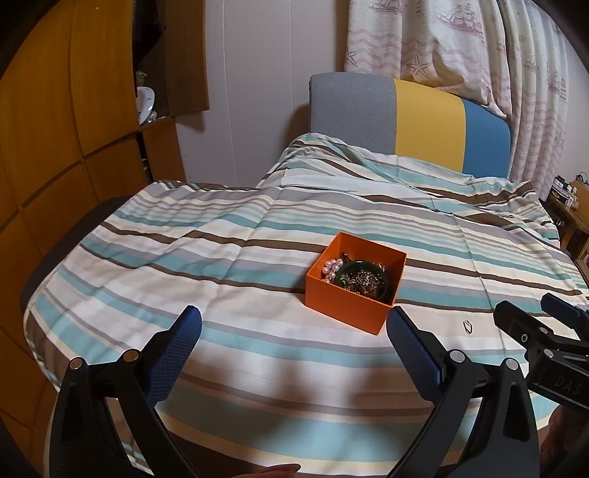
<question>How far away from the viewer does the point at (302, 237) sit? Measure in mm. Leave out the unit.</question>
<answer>383</answer>
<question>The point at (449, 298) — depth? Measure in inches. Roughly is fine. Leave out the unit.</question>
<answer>11</answer>
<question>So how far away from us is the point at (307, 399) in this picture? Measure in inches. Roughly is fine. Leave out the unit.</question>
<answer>7</answer>
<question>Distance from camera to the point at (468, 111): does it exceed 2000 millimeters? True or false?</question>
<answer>false</answer>
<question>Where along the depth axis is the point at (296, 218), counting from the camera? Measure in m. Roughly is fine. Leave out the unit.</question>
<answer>0.43</answer>
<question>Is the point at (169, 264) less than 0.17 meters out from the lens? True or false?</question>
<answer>false</answer>
